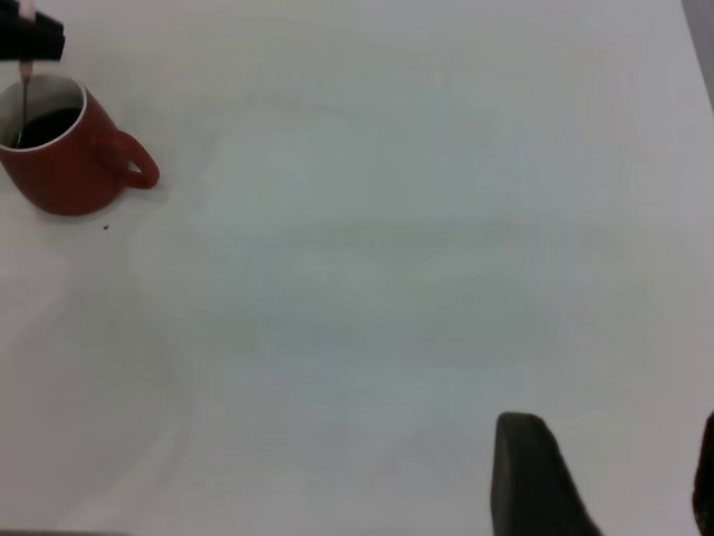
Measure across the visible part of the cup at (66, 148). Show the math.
Physical size ≈ 9.5 cm
Endpoints: (22, 193), (105, 111)
Apparent size = sqrt((105 - 22)^2 + (193 - 111)^2) = 117 px
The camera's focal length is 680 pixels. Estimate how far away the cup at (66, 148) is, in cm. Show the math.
Distance = focal length * physical size / apparent size = 680 * 9.5 / 117 = 55.2 cm
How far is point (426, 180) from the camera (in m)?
0.606
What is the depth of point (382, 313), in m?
0.541
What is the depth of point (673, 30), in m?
0.692
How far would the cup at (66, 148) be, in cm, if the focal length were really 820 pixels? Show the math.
Distance = focal length * physical size / apparent size = 820 * 9.5 / 117 = 66.6 cm
